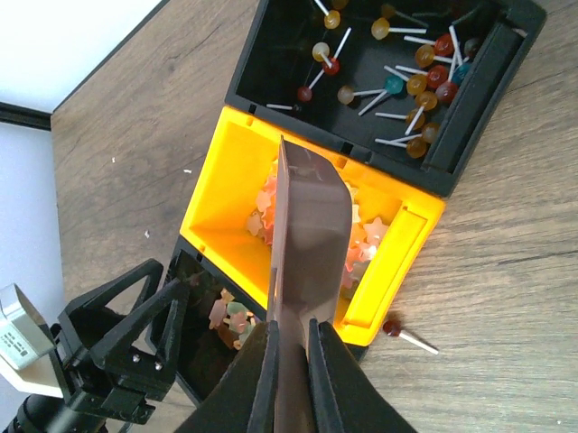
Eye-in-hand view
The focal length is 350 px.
I'd like to know which is nearer the camera: pixel (533,43) or pixel (148,377). pixel (533,43)
From this vantage point, how far off is pixel (161,256)? 18.3 inches
Which is closer to where the photo was taken from, pixel (304,102) or pixel (72,36)? pixel (304,102)
Length of the straight line joining pixel (264,17) and pixel (148,377)? 11.0 inches
How much further from the camera does pixel (103,81) appear to be than pixel (264,17)? 12.0 inches
what's the real distance pixel (103,81) to pixel (304,102) 16.4 inches
What's the distance between pixel (161,256) and pixel (533,43)? 17.1 inches
